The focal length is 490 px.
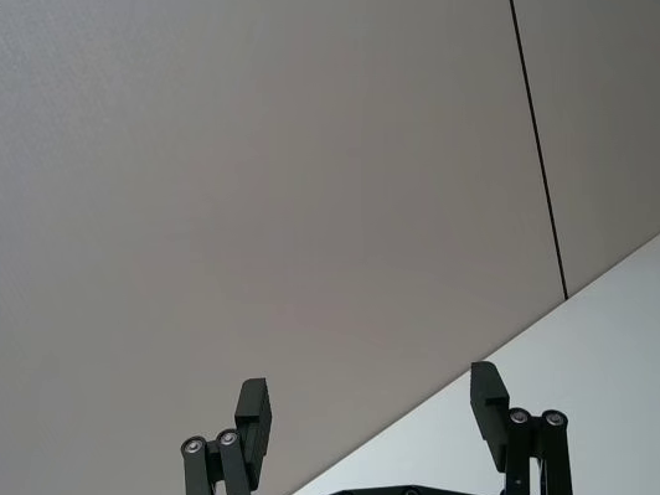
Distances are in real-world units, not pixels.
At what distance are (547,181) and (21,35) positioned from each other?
0.43m

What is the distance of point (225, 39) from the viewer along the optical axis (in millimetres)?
307

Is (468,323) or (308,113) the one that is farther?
(468,323)

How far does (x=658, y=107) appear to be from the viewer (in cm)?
52.5

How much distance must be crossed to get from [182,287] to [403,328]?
18.6 centimetres

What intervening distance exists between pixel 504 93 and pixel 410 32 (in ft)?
0.36

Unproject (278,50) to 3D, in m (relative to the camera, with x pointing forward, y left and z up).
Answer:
(0.323, 0.034, 0.132)

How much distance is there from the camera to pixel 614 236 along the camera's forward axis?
1.734 ft

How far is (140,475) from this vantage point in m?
0.34

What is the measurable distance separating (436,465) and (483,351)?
5.06 inches

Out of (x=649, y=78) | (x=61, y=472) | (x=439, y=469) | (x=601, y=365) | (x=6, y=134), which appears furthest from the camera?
(x=649, y=78)

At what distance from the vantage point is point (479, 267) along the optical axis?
1.448 feet

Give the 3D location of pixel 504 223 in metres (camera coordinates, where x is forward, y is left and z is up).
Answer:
(0.445, -0.161, 0.022)

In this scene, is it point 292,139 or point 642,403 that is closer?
point 292,139

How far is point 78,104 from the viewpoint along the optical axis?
0.28m

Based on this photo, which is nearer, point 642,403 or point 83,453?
point 83,453

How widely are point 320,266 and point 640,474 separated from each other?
0.859 ft

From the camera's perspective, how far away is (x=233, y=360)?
0.35m

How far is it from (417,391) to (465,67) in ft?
0.92

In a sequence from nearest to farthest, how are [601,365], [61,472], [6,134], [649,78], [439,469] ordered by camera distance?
[6,134], [61,472], [439,469], [601,365], [649,78]

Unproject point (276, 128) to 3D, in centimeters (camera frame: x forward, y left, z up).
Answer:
(33.3, 3.7, 8.2)

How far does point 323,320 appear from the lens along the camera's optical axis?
378 millimetres

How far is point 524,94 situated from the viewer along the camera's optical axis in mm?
429
